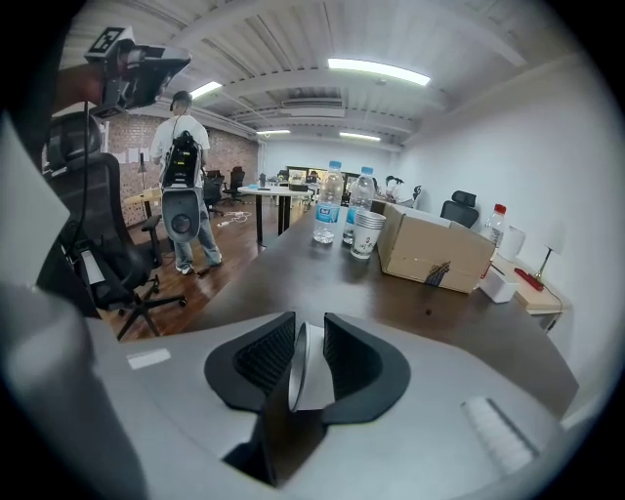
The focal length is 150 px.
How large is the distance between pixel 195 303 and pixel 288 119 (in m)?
4.84

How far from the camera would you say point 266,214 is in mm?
3199

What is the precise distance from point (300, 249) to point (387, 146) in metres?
5.27

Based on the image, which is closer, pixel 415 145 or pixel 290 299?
pixel 290 299

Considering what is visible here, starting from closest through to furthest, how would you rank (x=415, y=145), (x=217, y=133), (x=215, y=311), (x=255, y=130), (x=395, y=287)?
(x=215, y=311) < (x=395, y=287) < (x=415, y=145) < (x=217, y=133) < (x=255, y=130)

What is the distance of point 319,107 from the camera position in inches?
98.10

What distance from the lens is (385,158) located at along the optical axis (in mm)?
4204

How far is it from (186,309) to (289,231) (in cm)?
108.8

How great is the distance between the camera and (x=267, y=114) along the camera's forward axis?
3126 mm

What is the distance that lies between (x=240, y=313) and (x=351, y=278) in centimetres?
19.5

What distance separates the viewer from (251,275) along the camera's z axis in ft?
0.79

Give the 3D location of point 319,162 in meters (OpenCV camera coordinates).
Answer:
(0.248, -2.759, 4.598)

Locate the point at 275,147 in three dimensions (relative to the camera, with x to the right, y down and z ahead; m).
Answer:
(-1.300, -3.406, 4.583)

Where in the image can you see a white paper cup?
[313,376]

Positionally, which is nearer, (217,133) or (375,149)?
(217,133)

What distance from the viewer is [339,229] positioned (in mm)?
528

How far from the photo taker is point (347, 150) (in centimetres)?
431.4

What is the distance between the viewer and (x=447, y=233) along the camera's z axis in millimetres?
219
